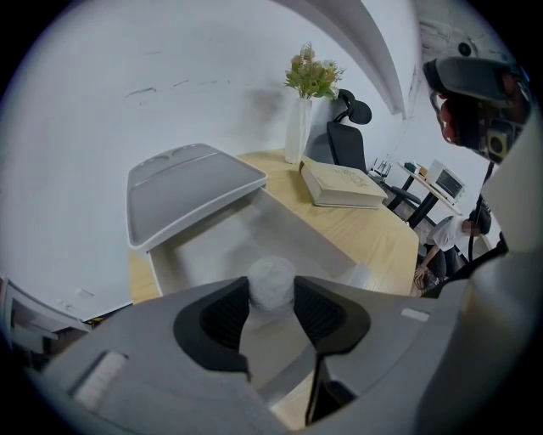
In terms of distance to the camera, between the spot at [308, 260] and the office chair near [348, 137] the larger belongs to the office chair near [348, 137].
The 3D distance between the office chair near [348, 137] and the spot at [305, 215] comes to 0.703 m.
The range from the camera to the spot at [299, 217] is 0.169 m.
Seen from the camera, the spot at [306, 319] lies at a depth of 0.071 m.
